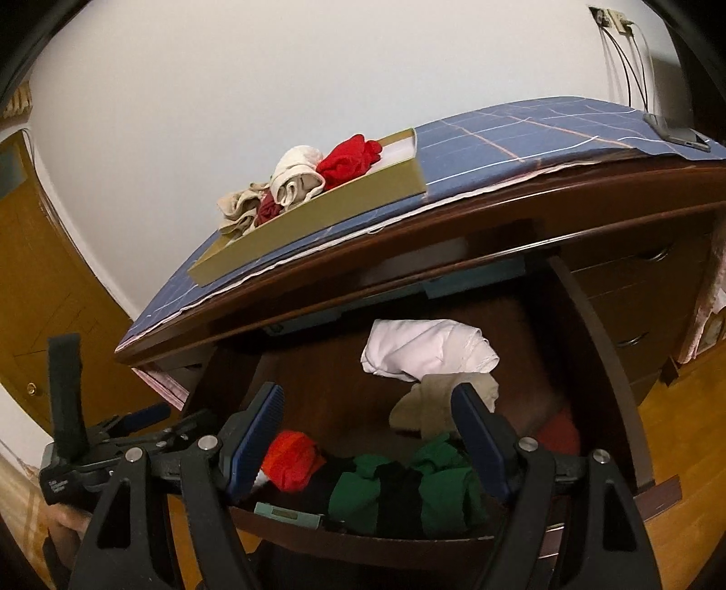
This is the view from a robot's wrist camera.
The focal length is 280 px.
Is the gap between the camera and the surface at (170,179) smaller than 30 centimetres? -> No.
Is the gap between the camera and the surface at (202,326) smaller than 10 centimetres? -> No.
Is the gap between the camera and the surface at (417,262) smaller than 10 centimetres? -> No.
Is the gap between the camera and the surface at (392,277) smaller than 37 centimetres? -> Yes.
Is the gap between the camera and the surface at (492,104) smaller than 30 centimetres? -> No.
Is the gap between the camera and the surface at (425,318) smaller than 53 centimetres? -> Yes.
